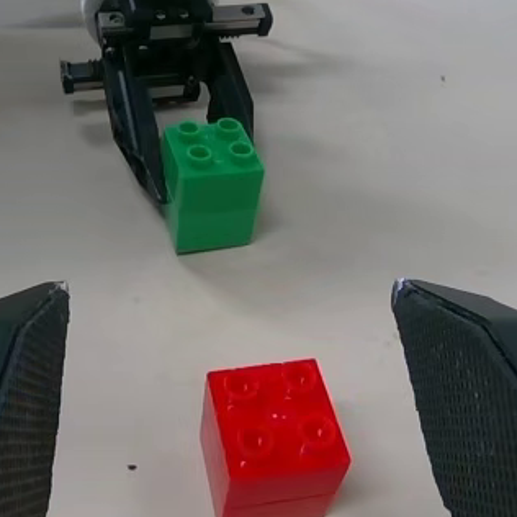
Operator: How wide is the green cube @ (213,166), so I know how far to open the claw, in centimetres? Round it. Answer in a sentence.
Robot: It's about 3 cm across.
